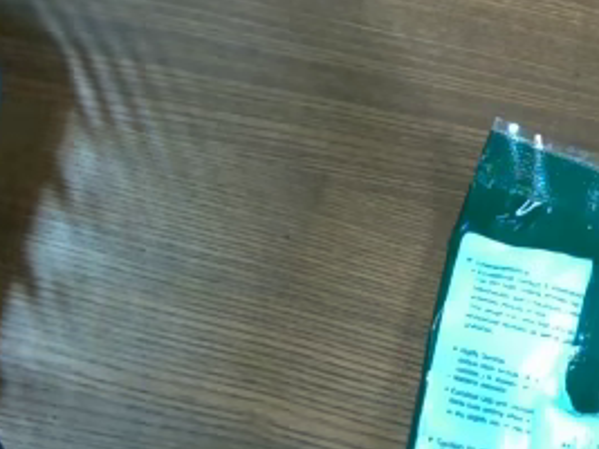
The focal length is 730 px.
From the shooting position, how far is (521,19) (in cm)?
30.3

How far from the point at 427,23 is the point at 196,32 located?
0.095 metres

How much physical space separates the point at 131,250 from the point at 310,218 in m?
0.068

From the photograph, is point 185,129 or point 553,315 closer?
point 553,315

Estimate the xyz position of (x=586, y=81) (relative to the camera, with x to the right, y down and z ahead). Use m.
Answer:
(0.123, -0.062, 0.297)

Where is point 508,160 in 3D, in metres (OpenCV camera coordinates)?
(0.083, -0.026, 0.281)

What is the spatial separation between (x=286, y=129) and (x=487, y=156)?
0.081m

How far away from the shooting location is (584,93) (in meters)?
0.296

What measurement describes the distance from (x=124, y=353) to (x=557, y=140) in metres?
0.189

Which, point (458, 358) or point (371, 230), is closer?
point (458, 358)

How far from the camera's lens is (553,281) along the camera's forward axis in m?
0.266

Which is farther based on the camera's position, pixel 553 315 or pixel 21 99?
pixel 21 99

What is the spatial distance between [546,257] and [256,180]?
0.382ft

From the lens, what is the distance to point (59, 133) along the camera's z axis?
30.0 cm

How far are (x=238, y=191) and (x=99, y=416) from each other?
0.312ft

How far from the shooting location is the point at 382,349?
0.911 ft

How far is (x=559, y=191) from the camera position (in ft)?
0.903

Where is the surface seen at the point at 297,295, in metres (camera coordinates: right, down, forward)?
(0.000, 0.027, 0.283)

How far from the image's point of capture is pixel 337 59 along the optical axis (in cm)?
30.2

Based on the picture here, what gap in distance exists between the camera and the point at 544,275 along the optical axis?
0.267m

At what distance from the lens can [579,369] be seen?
260 millimetres
